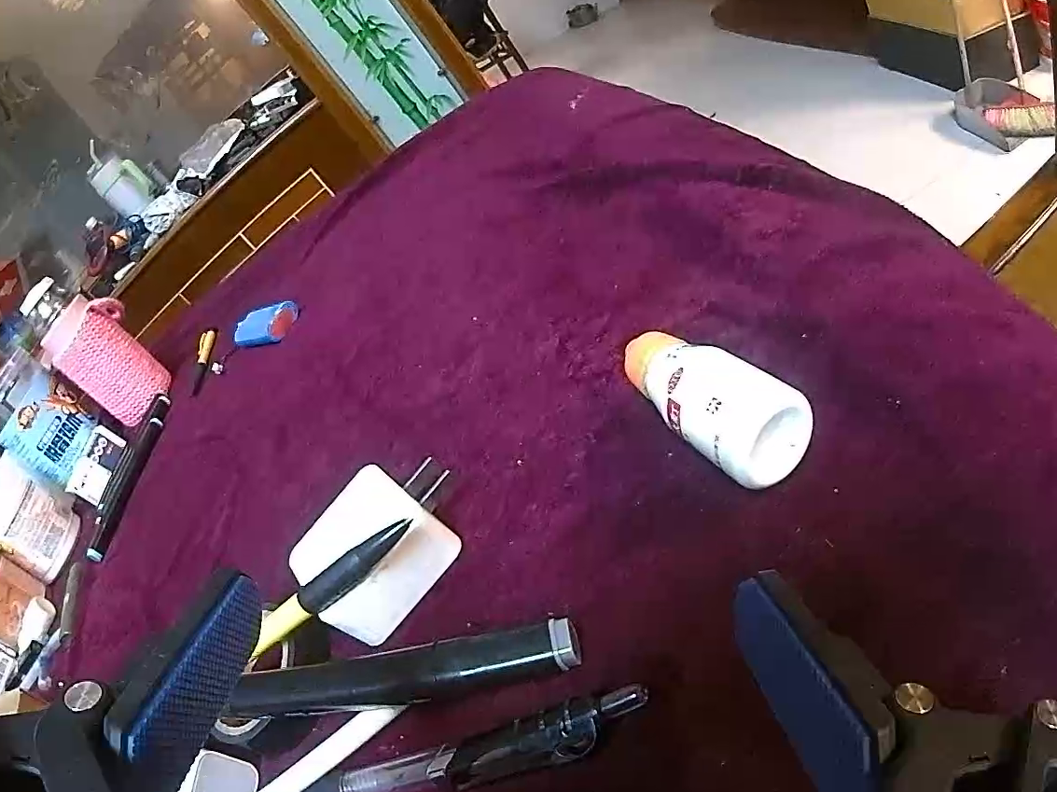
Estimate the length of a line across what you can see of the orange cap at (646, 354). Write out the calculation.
Actual span ~ 1.9 cm
Edges: (628, 378), (664, 333)
Span in pixels = sqrt((664 - 628)**2 + (378 - 333)**2) = 58 px
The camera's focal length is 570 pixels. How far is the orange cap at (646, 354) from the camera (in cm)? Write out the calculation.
Depth = focal length * actual span / span in pixels = 570 * 1.9 / 58 = 18.7 cm
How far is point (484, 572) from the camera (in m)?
0.18
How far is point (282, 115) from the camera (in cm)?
103.0
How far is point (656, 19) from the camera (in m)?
2.99
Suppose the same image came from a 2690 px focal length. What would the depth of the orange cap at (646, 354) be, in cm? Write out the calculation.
Depth = focal length * actual span / span in pixels = 2690 * 1.9 / 58 = 88.1 cm
